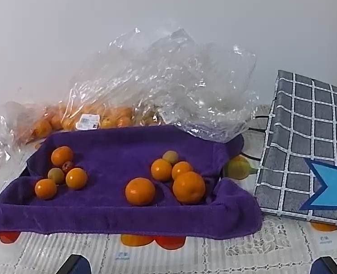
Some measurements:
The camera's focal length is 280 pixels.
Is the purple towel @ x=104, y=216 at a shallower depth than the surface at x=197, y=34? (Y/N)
Y
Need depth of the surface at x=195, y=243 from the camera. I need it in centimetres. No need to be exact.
Roughly 31 centimetres.
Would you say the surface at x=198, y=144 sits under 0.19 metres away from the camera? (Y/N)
N
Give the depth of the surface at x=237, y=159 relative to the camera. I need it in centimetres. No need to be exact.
Roughly 45 centimetres.
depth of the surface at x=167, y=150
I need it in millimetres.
Close to 484 millimetres.
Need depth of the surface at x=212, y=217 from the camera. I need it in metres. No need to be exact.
The depth is 0.31 metres.
